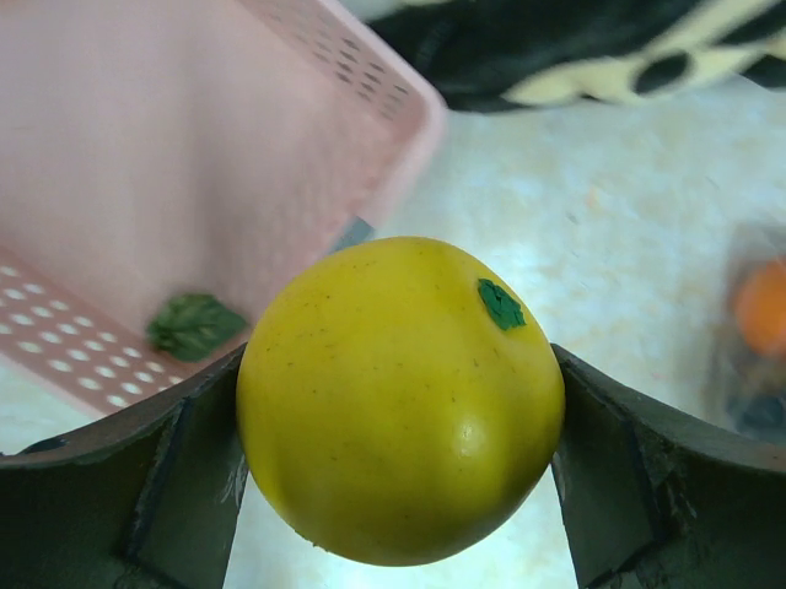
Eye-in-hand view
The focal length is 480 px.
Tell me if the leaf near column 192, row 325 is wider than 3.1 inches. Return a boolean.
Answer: false
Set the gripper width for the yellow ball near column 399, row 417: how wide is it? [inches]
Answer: The yellow ball near column 399, row 417 is approximately 2.7 inches in width.
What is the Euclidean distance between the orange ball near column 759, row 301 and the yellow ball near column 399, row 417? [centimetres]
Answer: Taking depth into account, the orange ball near column 759, row 301 and the yellow ball near column 399, row 417 are 32.9 centimetres apart.
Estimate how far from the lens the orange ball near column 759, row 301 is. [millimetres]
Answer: The orange ball near column 759, row 301 lies at roughly 313 millimetres from the camera.
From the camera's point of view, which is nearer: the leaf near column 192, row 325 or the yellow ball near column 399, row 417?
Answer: Of the leaf near column 192, row 325 and the yellow ball near column 399, row 417, the shallower in depth is the yellow ball.
